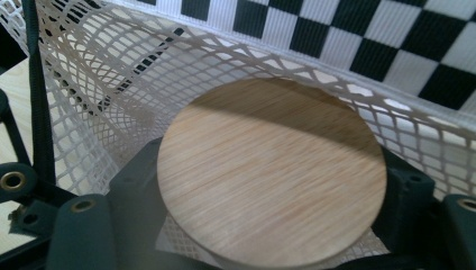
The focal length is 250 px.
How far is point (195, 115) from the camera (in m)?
0.068
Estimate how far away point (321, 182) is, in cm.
6.1
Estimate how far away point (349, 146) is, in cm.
6.5
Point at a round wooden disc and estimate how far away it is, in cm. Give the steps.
Pixel: (272, 173)
Edges: (157, 173), (385, 173)
Apparent size = 385 − 157 = 228 px
Physical size ≈ 5.9 cm
Depth = focal length × physical size / apparent size = 250 × 5.9 / 228 = 6.5 cm
